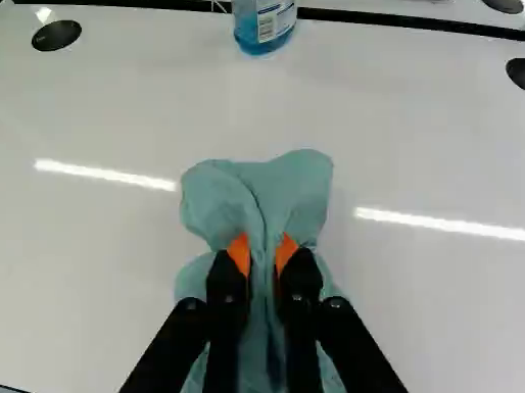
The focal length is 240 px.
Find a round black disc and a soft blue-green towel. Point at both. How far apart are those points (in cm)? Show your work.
Round black disc: at (57, 35), depth ≈ 43.2 cm
Soft blue-green towel: at (264, 200), depth ≈ 16.0 cm
Offset in the image plane ≈ 47.8 cm
Depth offset = 43.2 - 16.0 = 27.2 cm
Total distance = √(offset in the image plane² + depth offset²) = √(47.8² + 27.2²) = 55.0 cm
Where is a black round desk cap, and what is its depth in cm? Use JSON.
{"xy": [502, 1], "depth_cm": 46.6}
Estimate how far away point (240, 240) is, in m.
0.15
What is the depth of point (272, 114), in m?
0.36
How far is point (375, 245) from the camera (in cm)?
27.6
